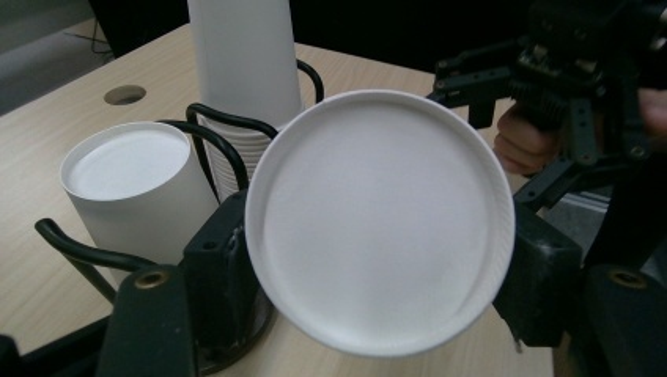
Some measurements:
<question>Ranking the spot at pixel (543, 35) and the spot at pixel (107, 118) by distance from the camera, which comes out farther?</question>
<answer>The spot at pixel (107, 118)</answer>
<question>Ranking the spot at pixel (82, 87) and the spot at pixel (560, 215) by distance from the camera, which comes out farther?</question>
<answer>The spot at pixel (560, 215)</answer>
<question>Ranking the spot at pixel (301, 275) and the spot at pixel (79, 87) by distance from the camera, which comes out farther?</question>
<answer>The spot at pixel (79, 87)</answer>
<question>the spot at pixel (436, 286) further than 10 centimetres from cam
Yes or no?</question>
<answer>No</answer>
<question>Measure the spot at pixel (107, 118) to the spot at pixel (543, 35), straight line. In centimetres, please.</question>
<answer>44.0 centimetres</answer>
